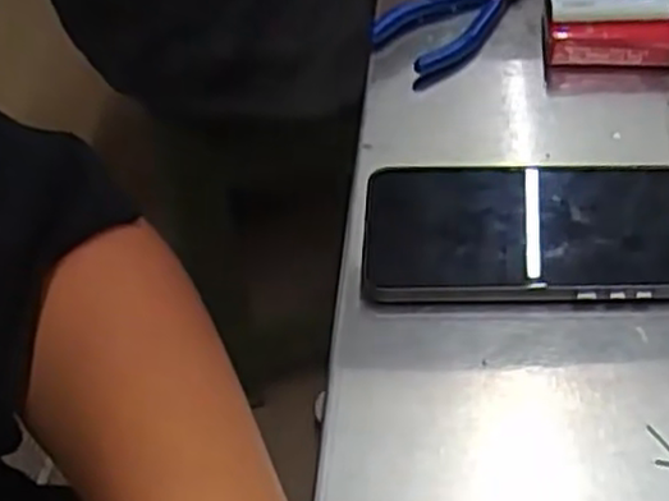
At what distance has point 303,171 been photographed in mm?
899

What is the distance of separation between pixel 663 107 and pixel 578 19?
70mm

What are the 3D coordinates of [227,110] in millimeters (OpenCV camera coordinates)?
(-96, -131, 853)

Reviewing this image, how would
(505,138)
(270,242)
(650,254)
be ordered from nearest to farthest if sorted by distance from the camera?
(650,254)
(505,138)
(270,242)

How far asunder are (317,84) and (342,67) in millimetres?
28

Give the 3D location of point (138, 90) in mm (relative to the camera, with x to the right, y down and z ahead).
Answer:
(-180, -152, 887)

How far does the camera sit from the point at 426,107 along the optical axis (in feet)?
1.607

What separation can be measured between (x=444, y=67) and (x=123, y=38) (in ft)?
1.317

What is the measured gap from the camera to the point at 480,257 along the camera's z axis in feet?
1.295

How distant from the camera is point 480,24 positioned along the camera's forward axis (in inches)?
20.23

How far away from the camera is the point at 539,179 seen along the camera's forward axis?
0.419 meters

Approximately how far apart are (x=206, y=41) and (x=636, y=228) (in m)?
0.498

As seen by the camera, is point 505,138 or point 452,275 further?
point 505,138

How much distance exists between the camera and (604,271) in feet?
1.252

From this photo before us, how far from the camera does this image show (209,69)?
0.809 m

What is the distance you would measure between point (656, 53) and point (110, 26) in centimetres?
50.4

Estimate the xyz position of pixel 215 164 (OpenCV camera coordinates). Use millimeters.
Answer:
(-120, -89, 949)

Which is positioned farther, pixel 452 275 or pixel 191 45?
pixel 191 45

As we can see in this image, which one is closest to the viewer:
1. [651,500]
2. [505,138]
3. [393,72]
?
[651,500]

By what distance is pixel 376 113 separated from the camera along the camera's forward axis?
48.6 centimetres

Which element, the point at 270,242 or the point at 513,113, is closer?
the point at 513,113

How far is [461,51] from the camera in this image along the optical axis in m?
0.505

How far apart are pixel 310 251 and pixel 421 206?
1.927 feet
